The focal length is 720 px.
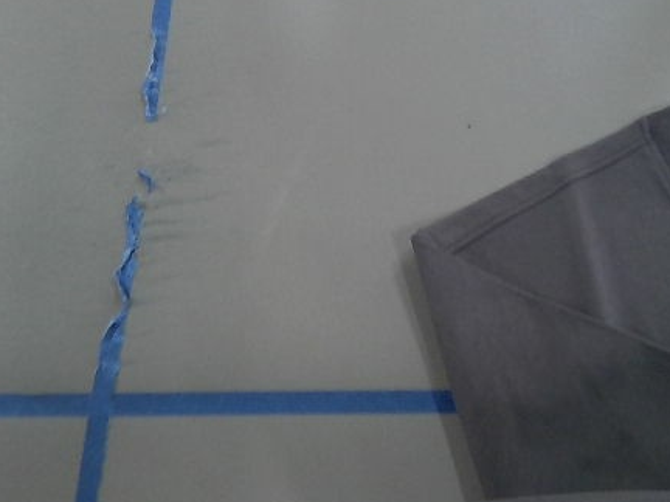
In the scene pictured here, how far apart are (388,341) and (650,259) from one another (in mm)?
129

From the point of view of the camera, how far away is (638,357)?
309mm

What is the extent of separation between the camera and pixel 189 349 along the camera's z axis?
0.323 m

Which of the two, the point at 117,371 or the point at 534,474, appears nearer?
the point at 534,474

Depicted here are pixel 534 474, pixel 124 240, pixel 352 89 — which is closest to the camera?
pixel 534 474

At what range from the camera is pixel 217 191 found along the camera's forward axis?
357 mm

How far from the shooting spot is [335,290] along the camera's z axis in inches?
13.06

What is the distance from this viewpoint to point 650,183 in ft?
1.135

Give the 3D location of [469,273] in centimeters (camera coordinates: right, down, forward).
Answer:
(6.2, 1.0, 33.1)

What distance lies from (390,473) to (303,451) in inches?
1.47

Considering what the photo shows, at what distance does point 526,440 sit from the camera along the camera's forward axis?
29.8 cm

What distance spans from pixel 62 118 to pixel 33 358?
0.127 meters

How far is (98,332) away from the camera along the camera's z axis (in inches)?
12.95

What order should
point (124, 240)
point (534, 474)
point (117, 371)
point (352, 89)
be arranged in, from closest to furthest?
point (534, 474)
point (117, 371)
point (124, 240)
point (352, 89)

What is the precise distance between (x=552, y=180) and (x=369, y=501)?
17.5 cm

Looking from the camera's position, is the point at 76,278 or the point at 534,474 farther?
the point at 76,278

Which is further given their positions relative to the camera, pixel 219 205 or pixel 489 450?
pixel 219 205

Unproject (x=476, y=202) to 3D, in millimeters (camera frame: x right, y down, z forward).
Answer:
(69, -24, 347)

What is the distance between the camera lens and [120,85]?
1.269ft

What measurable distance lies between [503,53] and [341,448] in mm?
224

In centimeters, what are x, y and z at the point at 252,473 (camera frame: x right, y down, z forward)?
(-3.4, 9.2, 30.0)

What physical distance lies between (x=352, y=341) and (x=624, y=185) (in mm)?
155

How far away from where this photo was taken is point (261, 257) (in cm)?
34.0
